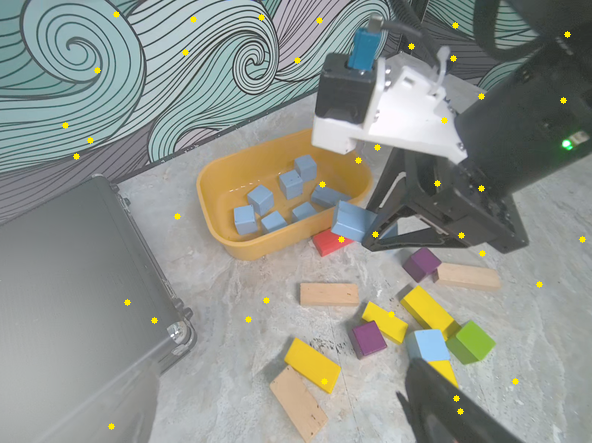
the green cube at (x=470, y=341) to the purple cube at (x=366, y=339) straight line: 4 inches
